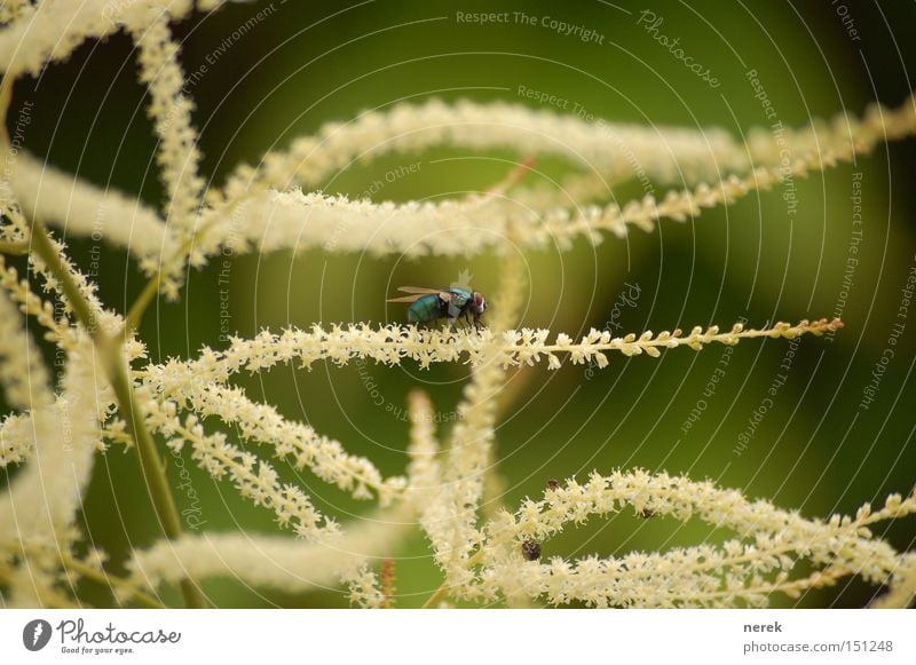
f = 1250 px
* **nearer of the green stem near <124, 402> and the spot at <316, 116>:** green stem near <124, 402>
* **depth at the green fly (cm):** 12.6
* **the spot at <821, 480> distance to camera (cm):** 13.7
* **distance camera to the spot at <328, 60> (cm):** 13.6
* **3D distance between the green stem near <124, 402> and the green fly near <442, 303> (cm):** 3.3
